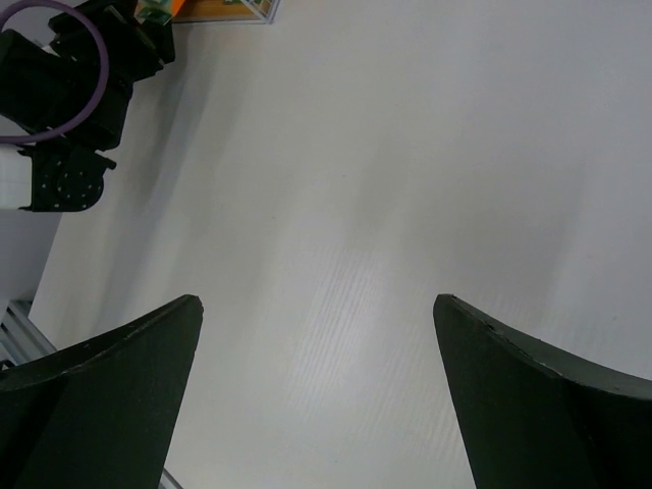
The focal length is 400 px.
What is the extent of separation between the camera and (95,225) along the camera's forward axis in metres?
0.56

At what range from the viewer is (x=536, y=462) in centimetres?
8.0

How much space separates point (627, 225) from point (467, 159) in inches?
4.19

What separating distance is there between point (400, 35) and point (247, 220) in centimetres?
21.9

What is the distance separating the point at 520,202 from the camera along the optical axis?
264 millimetres

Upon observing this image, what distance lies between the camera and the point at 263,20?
17.07 inches

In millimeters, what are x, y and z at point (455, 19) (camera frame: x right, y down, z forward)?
(103, -180, 312)

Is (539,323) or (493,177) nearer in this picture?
(539,323)

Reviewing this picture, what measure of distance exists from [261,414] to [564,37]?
371mm

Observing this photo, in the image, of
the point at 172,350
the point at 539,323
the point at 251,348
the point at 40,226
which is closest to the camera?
the point at 172,350

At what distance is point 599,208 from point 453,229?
3.46 inches

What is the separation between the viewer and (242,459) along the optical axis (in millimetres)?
352

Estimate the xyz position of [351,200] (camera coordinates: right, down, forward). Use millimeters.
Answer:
(22, -40, 335)

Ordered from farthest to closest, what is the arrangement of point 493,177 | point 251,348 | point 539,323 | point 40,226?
point 40,226, point 251,348, point 493,177, point 539,323

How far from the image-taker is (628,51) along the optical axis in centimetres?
24.4

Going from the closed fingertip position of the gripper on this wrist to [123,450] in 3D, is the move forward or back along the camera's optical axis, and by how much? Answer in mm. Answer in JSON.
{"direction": "back", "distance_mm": 57}

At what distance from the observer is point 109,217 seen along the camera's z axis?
546mm

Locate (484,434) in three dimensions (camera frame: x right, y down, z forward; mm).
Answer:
(42, 50, 106)

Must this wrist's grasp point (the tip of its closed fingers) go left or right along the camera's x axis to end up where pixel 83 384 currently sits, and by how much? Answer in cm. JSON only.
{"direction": "left", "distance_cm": 4.3}

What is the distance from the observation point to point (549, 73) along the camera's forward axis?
0.875 ft

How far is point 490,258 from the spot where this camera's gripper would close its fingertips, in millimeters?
165

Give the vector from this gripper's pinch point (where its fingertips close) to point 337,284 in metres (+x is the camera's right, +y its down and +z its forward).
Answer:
(0.013, 0.010, 0.180)

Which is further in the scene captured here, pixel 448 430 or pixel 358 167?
pixel 358 167

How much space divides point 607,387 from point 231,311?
354mm

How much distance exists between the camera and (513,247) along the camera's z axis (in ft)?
0.86

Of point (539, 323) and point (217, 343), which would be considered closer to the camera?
point (539, 323)
